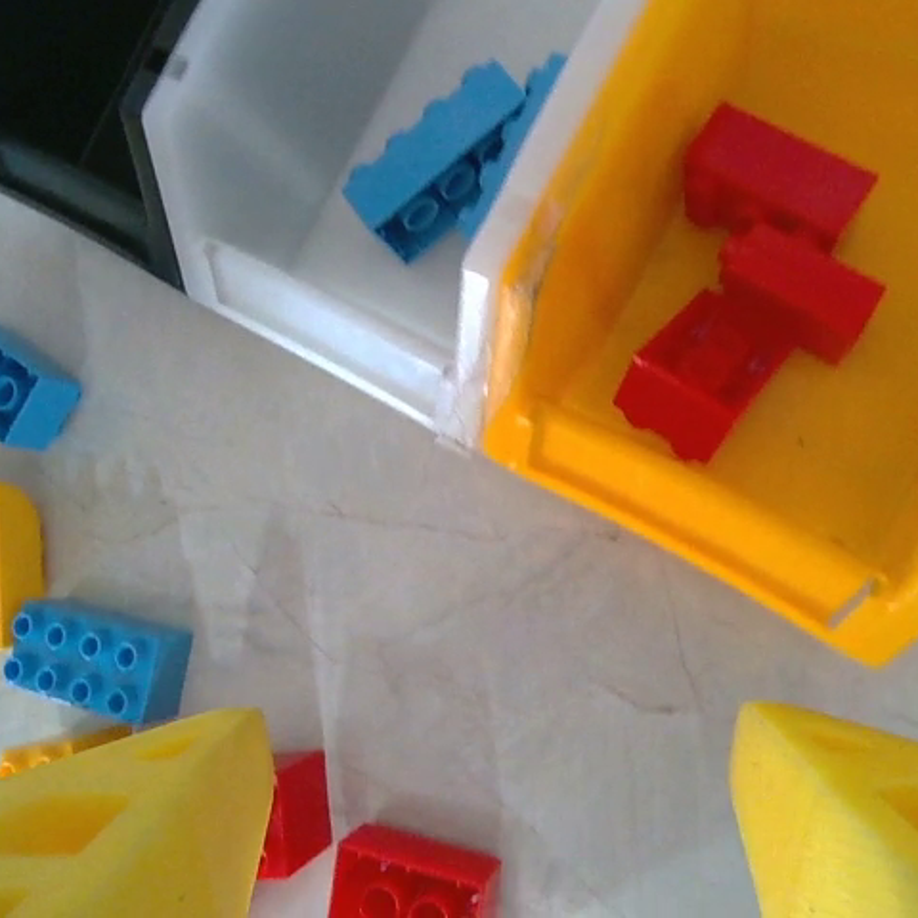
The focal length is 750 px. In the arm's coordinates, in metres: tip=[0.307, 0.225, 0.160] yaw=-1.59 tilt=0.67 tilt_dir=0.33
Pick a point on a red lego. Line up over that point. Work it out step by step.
Red lego: pixel (391, 871)
Going straight down, the gripper lands at: (620, 651)
Gap right in the picture ≈ -0.069 m
Gap up in the picture ≈ -0.064 m
Picture right, in the arm's axes = (cos(yaw), sin(yaw)) = (cos(-1.59), sin(-1.59)) = (-0.019, -1.000)
Picture up, in the arm's axes = (-sin(yaw), cos(yaw)) = (1.000, -0.019)
Move = gap right × picture right + gap up × picture up = -0.069 × (-0.019, -1.000) + (-0.064) × (1.000, -0.019) = (-0.063, 0.070) m
New position = tip + move = (0.307, 0.225) + (-0.063, 0.070) = (0.244, 0.295) m
Length of the move = √((-0.063)² + 0.070²) = 0.094 m
Lined up already (within 0.02 m)? 0.094 ≥ 0.02, so no
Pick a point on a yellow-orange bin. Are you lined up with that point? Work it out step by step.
Yellow-orange bin: pixel (884, 477)
Going straight down, the gripper lands at: (620, 651)
Gap right in the picture ≈ 0.078 m
Gap up in the picture ≈ 0.051 m
Picture right, in the arm's axes = (cos(yaw), sin(yaw)) = (cos(-1.59), sin(-1.59)) = (-0.019, -1.000)
Picture up, in the arm's axes = (-sin(yaw), cos(yaw)) = (1.000, -0.019)
Move = gap right × picture right + gap up × picture up = 0.078 × (-0.019, -1.000) + 0.051 × (1.000, -0.019) = (0.050, -0.079) m
New position = tip + move = (0.307, 0.225) + (0.050, -0.079) = (0.357, 0.146) m
Length of the move = √(0.050² + (-0.079)²) = 0.093 m
Lined up (within 0.02 m)? 0.093 ≥ 0.02, so no
